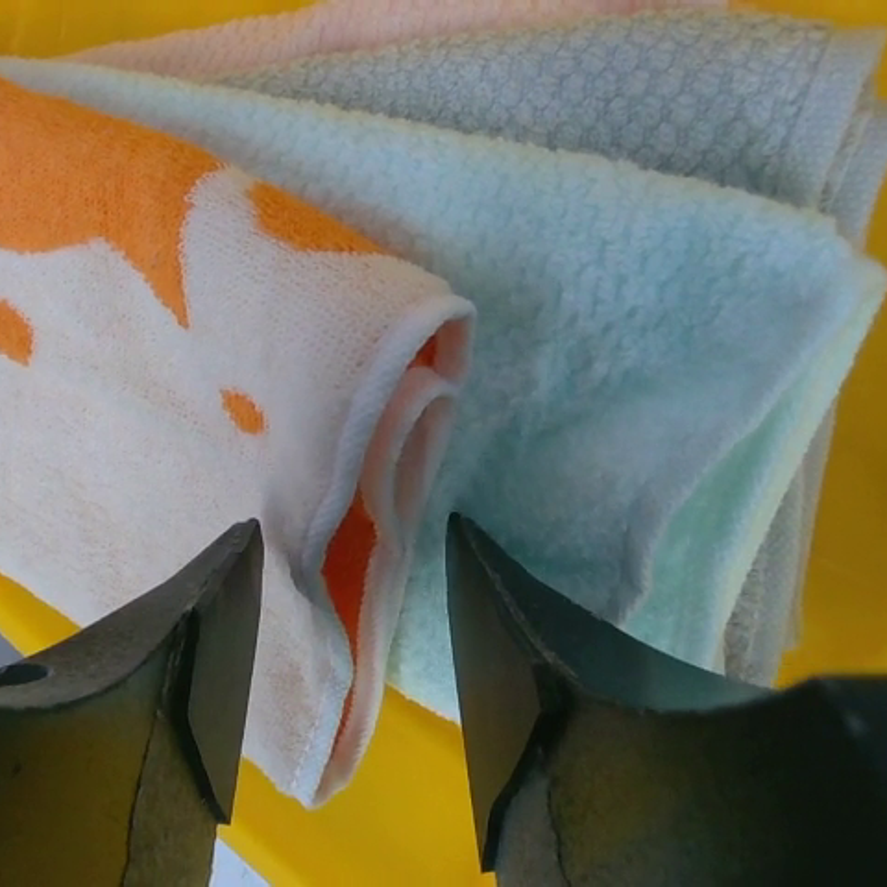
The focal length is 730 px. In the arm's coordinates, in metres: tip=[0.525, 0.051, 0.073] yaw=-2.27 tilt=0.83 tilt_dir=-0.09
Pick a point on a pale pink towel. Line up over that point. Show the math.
Pale pink towel: pixel (335, 26)
Where the gripper would land: (351, 536)
Gap right in the image ≈ -0.017 m
Gap up in the image ≈ 0.104 m
Image right, in the arm's axes = (cos(yaw), sin(yaw)) = (cos(-2.27), sin(-2.27)) = (-0.644, -0.765)
Image up, in the arm's axes = (-sin(yaw), cos(yaw)) = (0.765, -0.644)
Move = gap right · image right + gap up · image up = -0.017 · (-0.644, -0.765) + 0.104 · (0.765, -0.644) = (0.091, -0.054) m
Target = tip + move = (0.525, 0.051) + (0.091, -0.054) = (0.616, -0.003) m
Length of the move = √(0.091² + (-0.054)²) = 0.106 m
Already lined up (within 0.02 m)? 0.106 ≥ 0.02, so no
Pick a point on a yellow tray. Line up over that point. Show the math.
Yellow tray: pixel (396, 830)
Where the gripper would land: (351, 536)
Gap right in the image ≈ -0.003 m
Gap up in the image ≈ -0.090 m
Image right, in the arm's axes = (cos(yaw), sin(yaw)) = (cos(-2.27), sin(-2.27)) = (-0.644, -0.765)
Image up, in the arm's axes = (-sin(yaw), cos(yaw)) = (0.765, -0.644)
Move = gap right · image right + gap up · image up = -0.003 · (-0.644, -0.765) + (-0.090) · (0.765, -0.644) = (-0.067, 0.060) m
Target = tip + move = (0.525, 0.051) + (-0.067, 0.060) = (0.458, 0.111) m
Length of the move = √((-0.067)² + 0.060²) = 0.090 m
Already lined up (within 0.02 m)? 0.090 ≥ 0.02, so no
